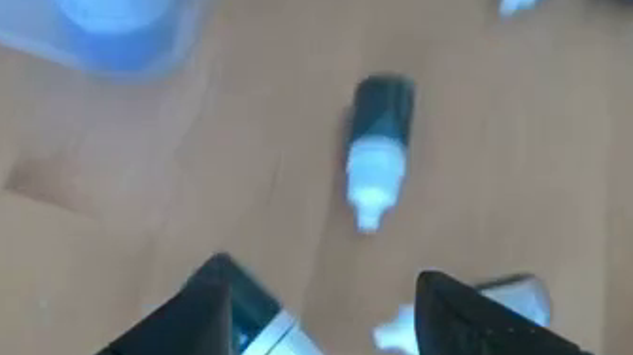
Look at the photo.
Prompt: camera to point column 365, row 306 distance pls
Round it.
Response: 0.18 meters

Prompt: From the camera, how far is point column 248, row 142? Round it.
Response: 0.19 meters

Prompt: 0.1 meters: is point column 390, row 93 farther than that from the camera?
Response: yes

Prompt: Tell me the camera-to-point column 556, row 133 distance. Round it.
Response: 0.22 meters

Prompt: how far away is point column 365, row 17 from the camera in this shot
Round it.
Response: 0.23 meters

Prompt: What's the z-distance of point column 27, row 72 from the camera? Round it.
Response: 0.19 meters

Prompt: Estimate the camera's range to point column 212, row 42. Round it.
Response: 0.21 meters

